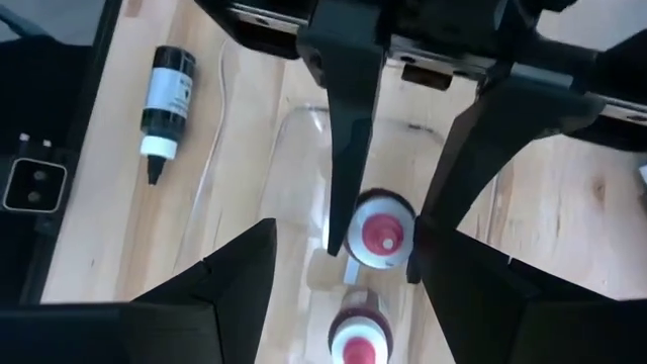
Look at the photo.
Input: How far in the gripper's pointing direction does the red cap near (x=382, y=232) lie beyond the fingertips?
Output: approximately 10 mm
Input: Tell me the sideways distance I'd have to cover to line up with the red cap near (x=382, y=232).
Output: right by 12 mm
